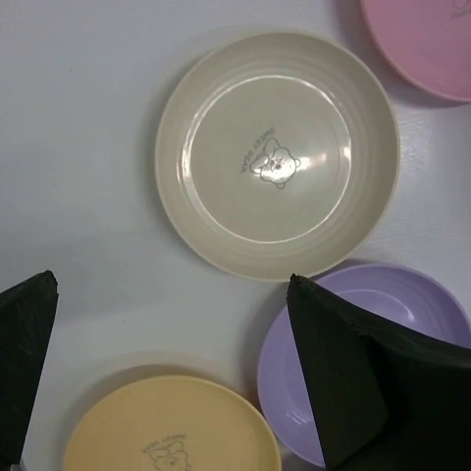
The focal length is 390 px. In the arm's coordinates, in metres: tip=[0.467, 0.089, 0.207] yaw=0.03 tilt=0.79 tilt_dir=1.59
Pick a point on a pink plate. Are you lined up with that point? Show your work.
Pink plate: pixel (442, 43)
Spot straight below the gripper: (181, 240)
Offset right in the picture ≈ 0.218 m
Offset up in the picture ≈ 0.162 m
Picture right, in the arm's axes = (cos(yaw), sin(yaw)) = (cos(0.03), sin(0.03)) = (1.000, 0.030)
Picture up, in the arm's axes = (-sin(yaw), cos(yaw)) = (-0.030, 1.000)
Move = offset right × picture right + offset up × picture up = 0.218 × (1.000, 0.030) + 0.162 × (-0.030, 1.000) = (0.213, 0.169) m
Target = tip + move = (0.467, 0.089) + (0.213, 0.169) = (0.680, 0.258) m
Distance to move = √(0.213² + 0.169²) = 0.272 m
Lined up (within 0.02 m)? 0.272 ≥ 0.02, so no
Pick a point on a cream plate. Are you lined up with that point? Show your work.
Cream plate: pixel (279, 142)
Spot straight below the gripper: (181, 240)
Offset right in the picture ≈ 0.083 m
Offset up in the picture ≈ 0.082 m
Picture right, in the arm's axes = (cos(yaw), sin(yaw)) = (cos(0.03), sin(0.03)) = (1.000, 0.030)
Picture up, in the arm's axes = (-sin(yaw), cos(yaw)) = (-0.030, 1.000)
Move = offset right × picture right + offset up × picture up = 0.083 × (1.000, 0.030) + 0.082 × (-0.030, 1.000) = (0.081, 0.084) m
Target = tip + move = (0.467, 0.089) + (0.081, 0.084) = (0.548, 0.173) m
Distance to move = √(0.081² + 0.084²) = 0.117 m
Lined up (within 0.02 m)? 0.117 ≥ 0.02, so no
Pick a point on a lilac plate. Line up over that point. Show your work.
Lilac plate: pixel (394, 291)
Spot straight below the gripper: (181, 240)
Offset right in the picture ≈ 0.192 m
Offset up in the picture ≈ -0.051 m
Picture right, in the arm's axes = (cos(yaw), sin(yaw)) = (cos(0.03), sin(0.03)) = (1.000, 0.030)
Picture up, in the arm's axes = (-sin(yaw), cos(yaw)) = (-0.030, 1.000)
Move = offset right × picture right + offset up × picture up = 0.192 × (1.000, 0.030) + (-0.051) × (-0.030, 1.000) = (0.194, -0.045) m
Target = tip + move = (0.467, 0.089) + (0.194, -0.045) = (0.661, 0.044) m
Distance to move = √(0.194² + (-0.045)²) = 0.199 m
Lined up to begin with (within 0.02 m)? 0.199 ≥ 0.02, so no
